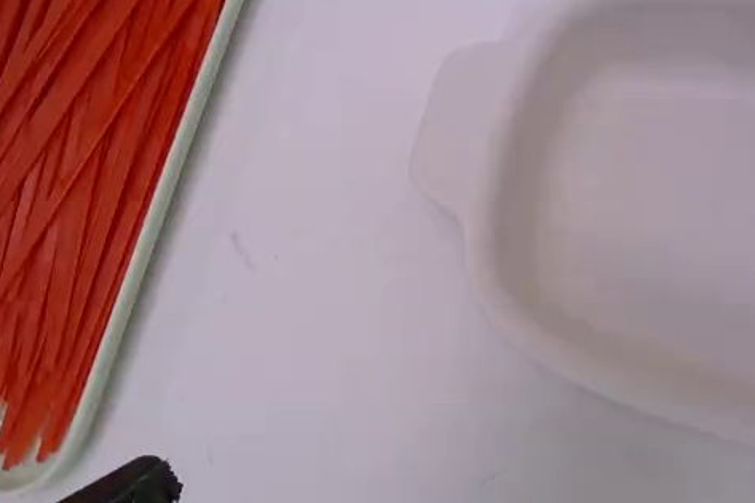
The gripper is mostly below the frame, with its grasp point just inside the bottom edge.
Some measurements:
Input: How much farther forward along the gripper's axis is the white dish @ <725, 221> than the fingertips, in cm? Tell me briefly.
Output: About 14 centimeters.
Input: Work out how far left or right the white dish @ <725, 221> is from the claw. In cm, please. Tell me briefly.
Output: 9 centimeters right, more or less.
